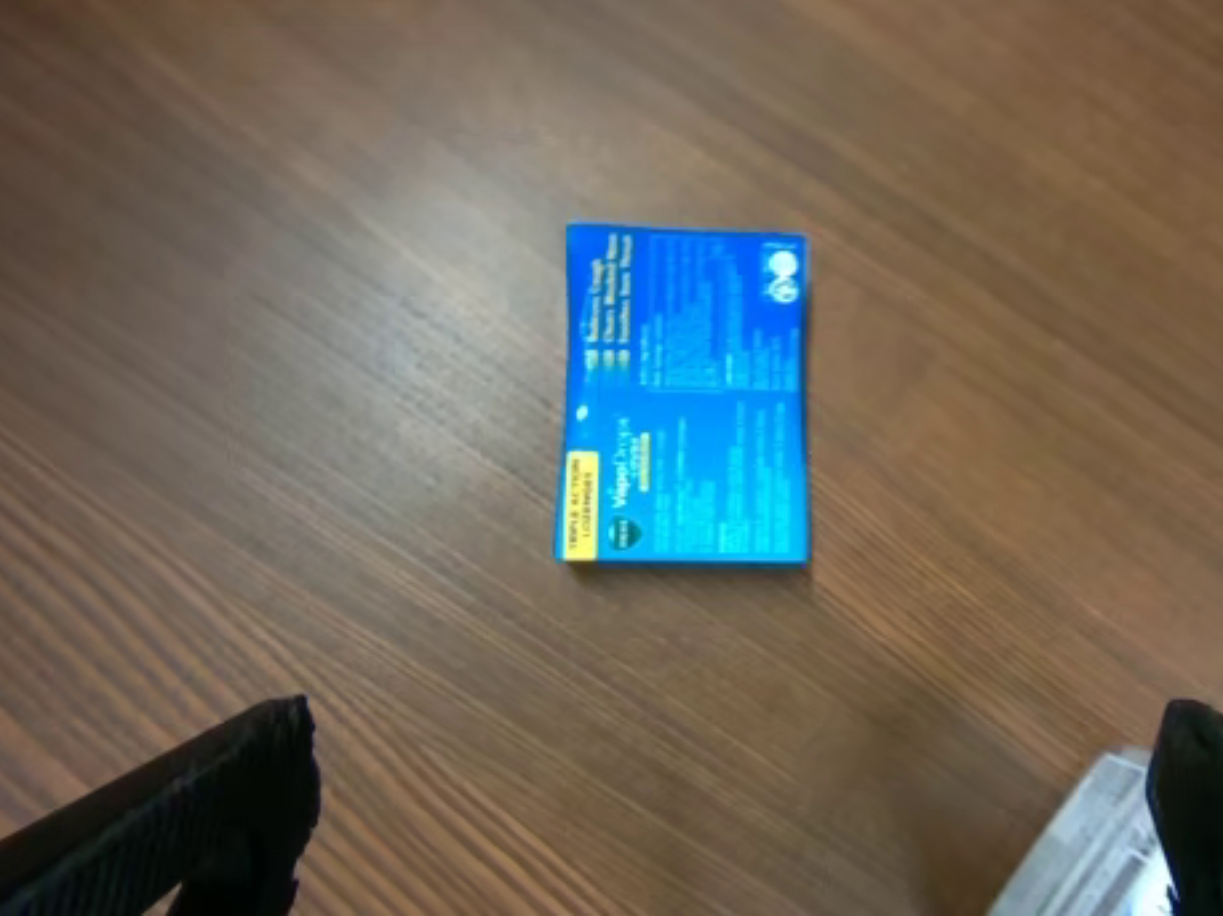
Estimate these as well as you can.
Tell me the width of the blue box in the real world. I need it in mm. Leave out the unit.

77

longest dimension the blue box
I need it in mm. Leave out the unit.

111

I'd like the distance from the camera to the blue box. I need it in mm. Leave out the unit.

282

